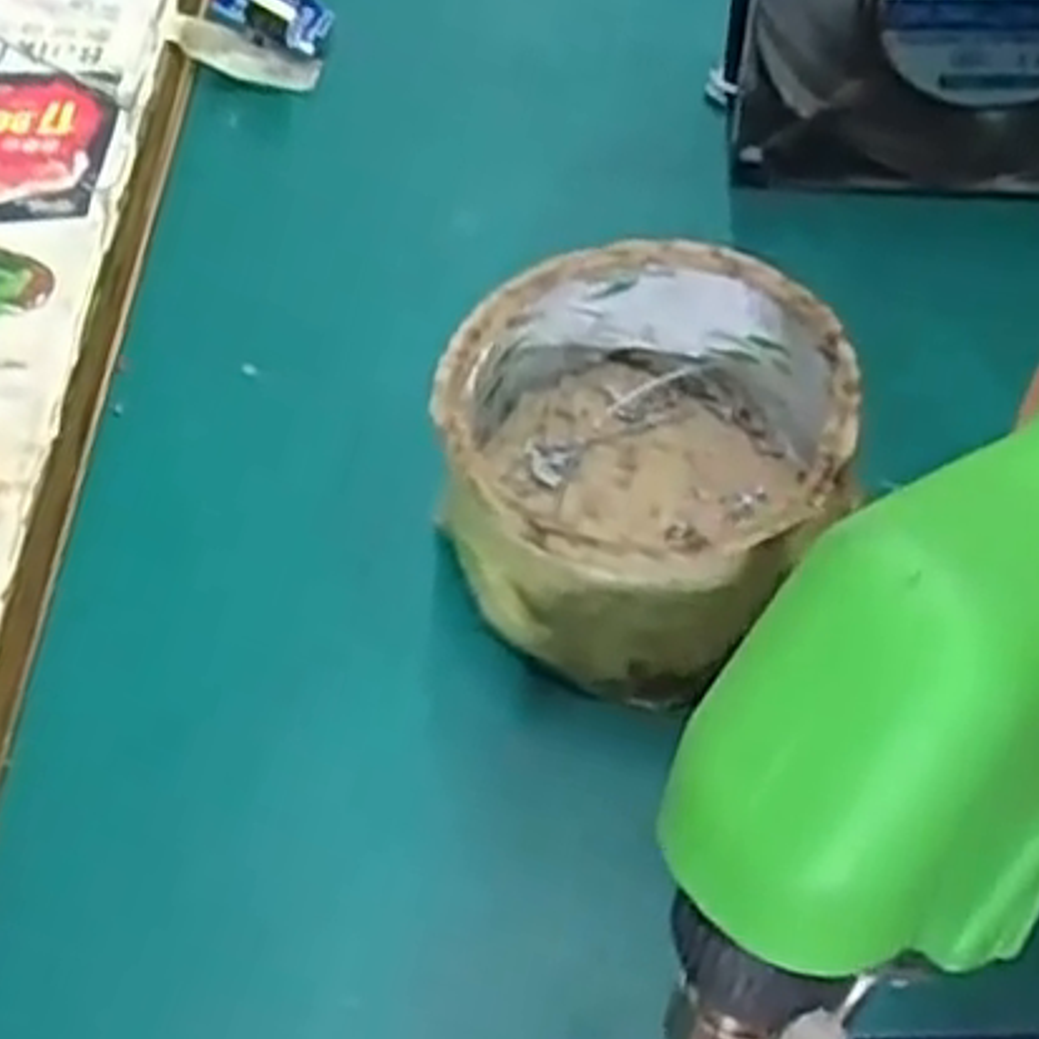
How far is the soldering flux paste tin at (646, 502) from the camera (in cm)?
30.8
